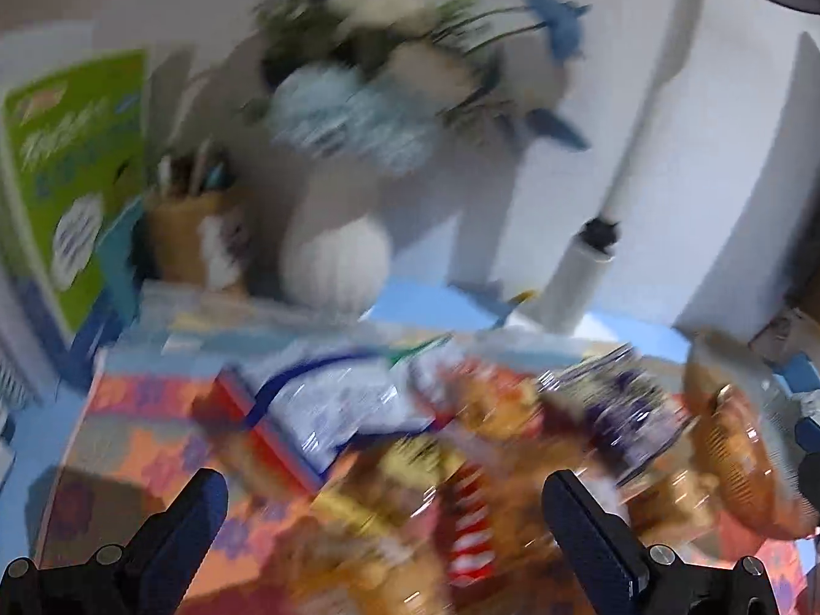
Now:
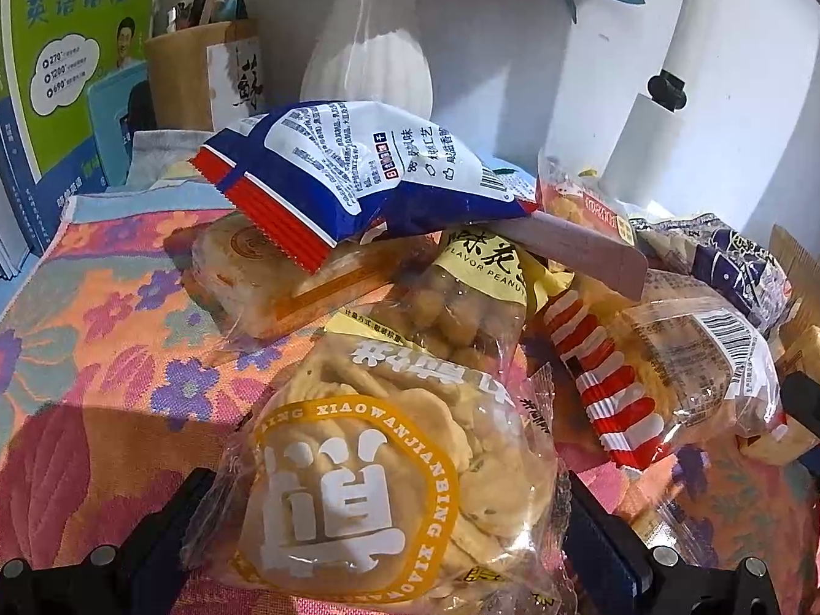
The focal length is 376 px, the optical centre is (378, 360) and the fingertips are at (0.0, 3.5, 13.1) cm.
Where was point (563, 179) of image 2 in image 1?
[482, 365]
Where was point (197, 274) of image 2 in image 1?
[226, 451]
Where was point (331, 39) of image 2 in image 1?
[305, 226]
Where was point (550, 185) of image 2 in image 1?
[467, 372]
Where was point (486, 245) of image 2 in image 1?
[414, 443]
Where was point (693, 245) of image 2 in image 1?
[584, 407]
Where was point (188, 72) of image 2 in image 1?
[186, 242]
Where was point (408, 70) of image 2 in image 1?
[369, 253]
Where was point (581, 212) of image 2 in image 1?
[489, 393]
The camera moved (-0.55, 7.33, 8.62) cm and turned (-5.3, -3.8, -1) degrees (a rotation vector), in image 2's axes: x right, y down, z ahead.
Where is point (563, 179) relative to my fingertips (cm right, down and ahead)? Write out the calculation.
Same point in image 1: (482, 365)
Lens distortion: too large to triangulate
Estimated depth ≈ 15.8 cm
Right of the camera ≈ 9.3 cm
Down from the camera ≈ -9.2 cm
Offset = (right, down, depth) - fingertips = (9.3, -9.2, 15.8) - (0.0, 3.5, 13.1) = (9.3, -12.7, 2.7) cm
Between the fingers? no
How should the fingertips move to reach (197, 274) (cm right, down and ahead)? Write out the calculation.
Same point in image 1: (226, 451)
Lens distortion: too large to triangulate
Estimated depth ≈ 13.7 cm
Right of the camera ≈ -7.3 cm
Down from the camera ≈ -3.5 cm
Offset = (right, down, depth) - fingertips = (-7.3, -3.5, 13.7) - (0.0, 3.5, 13.1) = (-7.3, -7.0, 0.6) cm
Between the fingers? no
